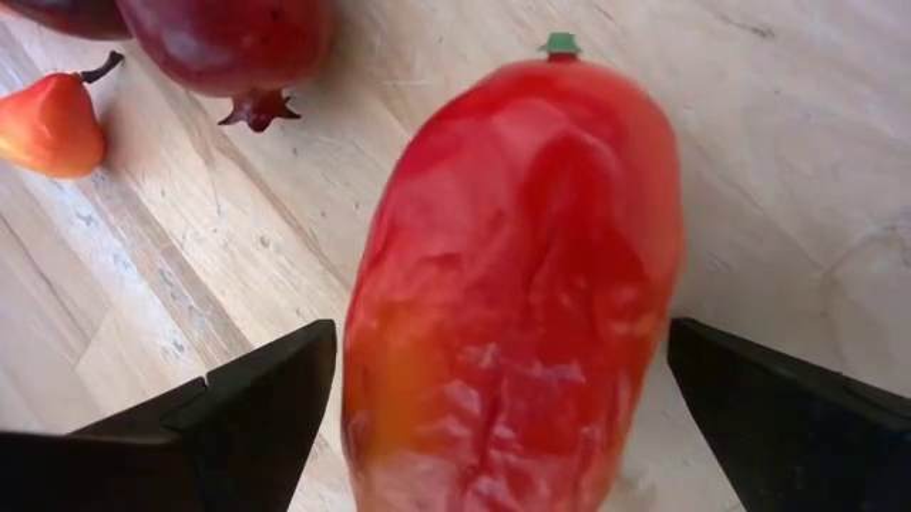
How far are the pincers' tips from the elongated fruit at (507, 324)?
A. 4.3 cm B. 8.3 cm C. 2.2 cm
A

